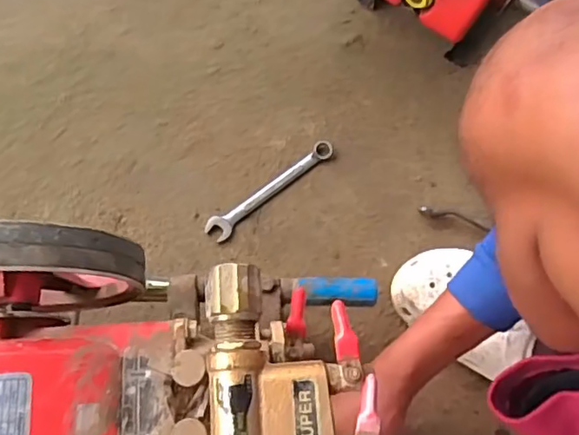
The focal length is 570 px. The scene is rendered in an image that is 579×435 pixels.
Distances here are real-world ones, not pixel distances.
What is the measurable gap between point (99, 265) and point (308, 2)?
1.780ft

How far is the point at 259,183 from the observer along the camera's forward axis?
686 mm

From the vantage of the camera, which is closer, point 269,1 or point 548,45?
point 548,45

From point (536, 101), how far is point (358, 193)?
0.469m

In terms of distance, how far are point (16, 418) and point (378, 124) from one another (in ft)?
1.721

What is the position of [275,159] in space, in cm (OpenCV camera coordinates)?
(-1.8, -7.2, 69.9)

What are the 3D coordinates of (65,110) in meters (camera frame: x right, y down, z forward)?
(-0.276, -0.132, 0.690)

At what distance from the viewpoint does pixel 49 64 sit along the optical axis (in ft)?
2.320

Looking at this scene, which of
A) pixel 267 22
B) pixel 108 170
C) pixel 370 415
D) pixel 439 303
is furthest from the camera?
pixel 267 22

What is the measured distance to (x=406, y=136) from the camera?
2.362ft

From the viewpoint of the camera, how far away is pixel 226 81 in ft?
2.368

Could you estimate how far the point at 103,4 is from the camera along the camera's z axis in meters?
0.737

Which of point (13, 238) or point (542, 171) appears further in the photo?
point (13, 238)

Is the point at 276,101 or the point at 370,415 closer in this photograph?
the point at 370,415

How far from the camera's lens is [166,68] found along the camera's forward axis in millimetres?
726

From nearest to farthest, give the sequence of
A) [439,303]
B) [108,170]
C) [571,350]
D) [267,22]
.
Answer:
[571,350]
[439,303]
[108,170]
[267,22]

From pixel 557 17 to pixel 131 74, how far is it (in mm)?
580

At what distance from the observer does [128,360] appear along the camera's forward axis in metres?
0.390

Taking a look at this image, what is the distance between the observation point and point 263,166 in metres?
0.691

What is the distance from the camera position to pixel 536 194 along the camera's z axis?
255 millimetres

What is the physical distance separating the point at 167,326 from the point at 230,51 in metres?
0.446

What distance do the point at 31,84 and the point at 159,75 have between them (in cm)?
15.8

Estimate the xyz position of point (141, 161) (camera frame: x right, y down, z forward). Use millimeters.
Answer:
(-179, -68, 680)
